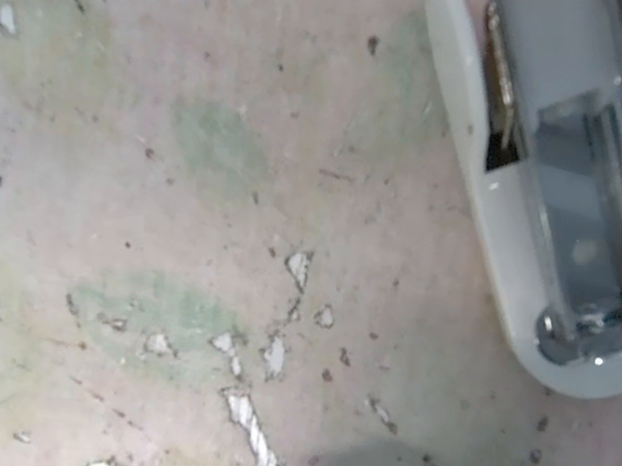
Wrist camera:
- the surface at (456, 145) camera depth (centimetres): 9.5
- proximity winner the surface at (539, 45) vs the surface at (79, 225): surface at (539, 45)
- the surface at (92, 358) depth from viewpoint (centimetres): 10.8
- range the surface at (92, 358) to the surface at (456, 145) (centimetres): 7.7
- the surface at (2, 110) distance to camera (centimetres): 11.2
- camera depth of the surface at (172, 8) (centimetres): 10.7
